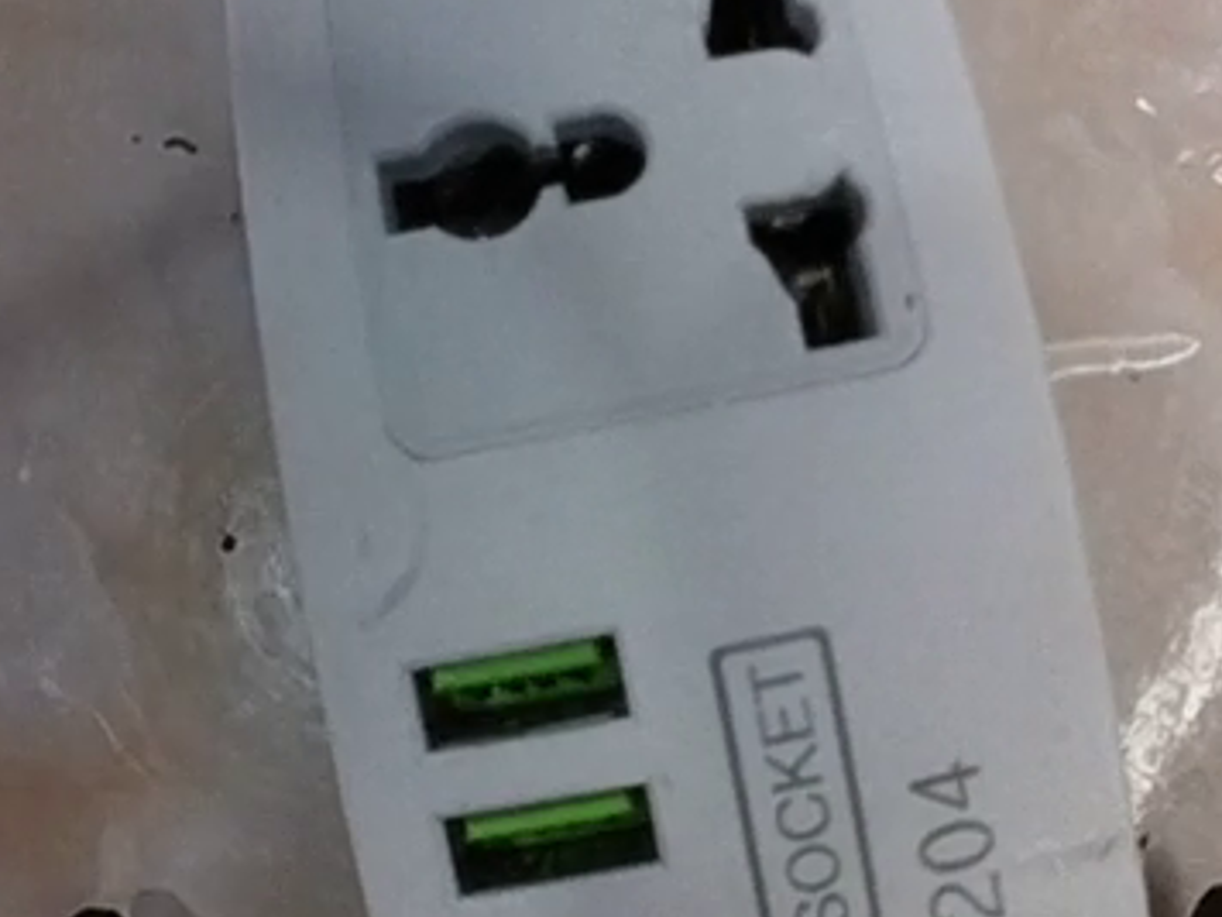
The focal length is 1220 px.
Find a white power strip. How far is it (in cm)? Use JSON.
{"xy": [674, 472], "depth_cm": 7.3}
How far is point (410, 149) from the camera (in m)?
0.076
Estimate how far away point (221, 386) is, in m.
0.104
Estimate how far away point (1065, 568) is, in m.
0.072
